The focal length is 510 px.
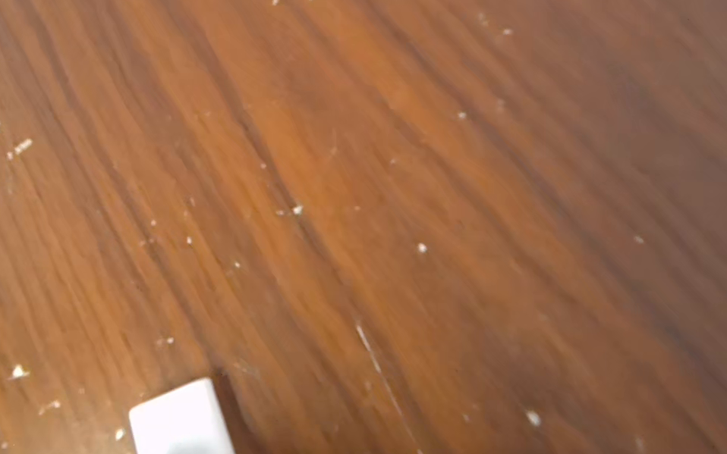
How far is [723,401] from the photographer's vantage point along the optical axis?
0.117m

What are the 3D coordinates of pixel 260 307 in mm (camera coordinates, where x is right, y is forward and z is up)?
(-24, 117, -18)

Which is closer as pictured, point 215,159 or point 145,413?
point 145,413

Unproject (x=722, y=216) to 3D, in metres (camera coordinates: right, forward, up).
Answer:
(0.074, 0.126, 0.002)

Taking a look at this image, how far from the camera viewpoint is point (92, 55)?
0.131 metres

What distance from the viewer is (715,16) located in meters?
0.138

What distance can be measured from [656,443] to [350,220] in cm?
7.3

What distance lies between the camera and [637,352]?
11.8 cm

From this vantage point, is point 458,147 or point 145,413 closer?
point 145,413

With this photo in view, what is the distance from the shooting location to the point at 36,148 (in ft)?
0.404

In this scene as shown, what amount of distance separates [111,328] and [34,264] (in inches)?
1.06

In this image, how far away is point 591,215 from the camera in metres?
0.125

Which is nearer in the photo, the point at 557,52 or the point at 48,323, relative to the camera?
the point at 48,323

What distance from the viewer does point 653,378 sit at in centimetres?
11.7

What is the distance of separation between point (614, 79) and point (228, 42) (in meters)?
0.094

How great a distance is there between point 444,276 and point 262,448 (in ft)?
0.176

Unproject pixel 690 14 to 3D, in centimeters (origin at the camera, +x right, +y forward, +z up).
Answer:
(7.5, 13.8, 4.7)

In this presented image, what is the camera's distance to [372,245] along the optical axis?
0.398 ft

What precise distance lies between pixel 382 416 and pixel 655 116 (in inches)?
3.48

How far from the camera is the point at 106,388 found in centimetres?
11.0
